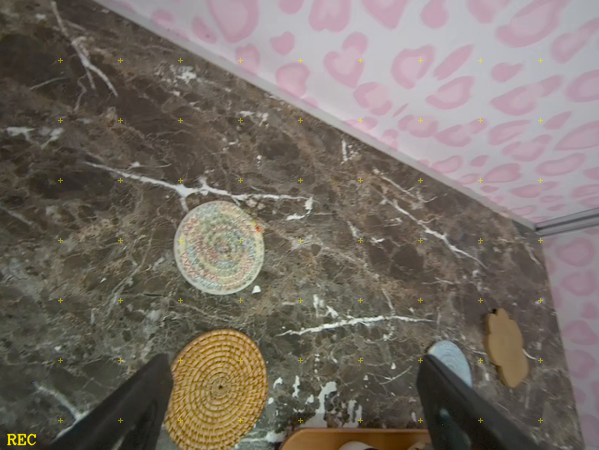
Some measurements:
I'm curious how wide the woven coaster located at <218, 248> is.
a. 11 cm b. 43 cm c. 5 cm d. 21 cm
a
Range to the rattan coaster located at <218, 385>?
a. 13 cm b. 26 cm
b
